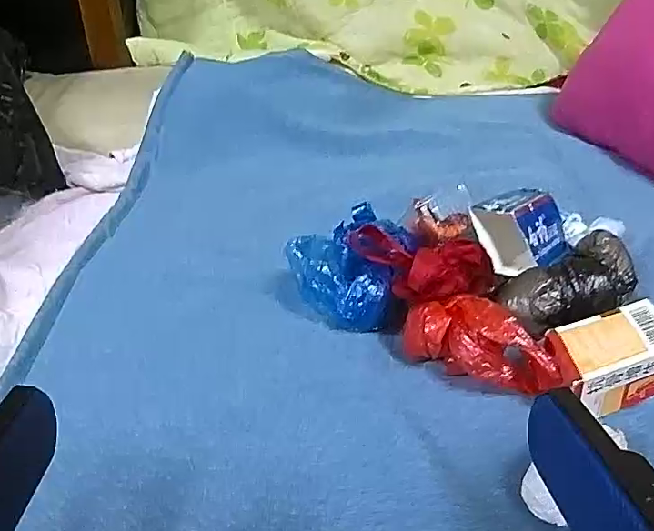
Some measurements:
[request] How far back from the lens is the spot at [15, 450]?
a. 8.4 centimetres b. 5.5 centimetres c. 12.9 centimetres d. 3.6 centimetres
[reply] a
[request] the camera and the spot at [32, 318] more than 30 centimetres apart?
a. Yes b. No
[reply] a
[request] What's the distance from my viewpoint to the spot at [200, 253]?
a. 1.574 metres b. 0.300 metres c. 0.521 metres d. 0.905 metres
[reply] c
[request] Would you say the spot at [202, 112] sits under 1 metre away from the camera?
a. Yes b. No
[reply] a
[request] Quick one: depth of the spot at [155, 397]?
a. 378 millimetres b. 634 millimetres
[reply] a
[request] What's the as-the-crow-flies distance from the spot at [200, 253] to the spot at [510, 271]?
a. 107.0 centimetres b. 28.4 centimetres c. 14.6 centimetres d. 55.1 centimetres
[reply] b
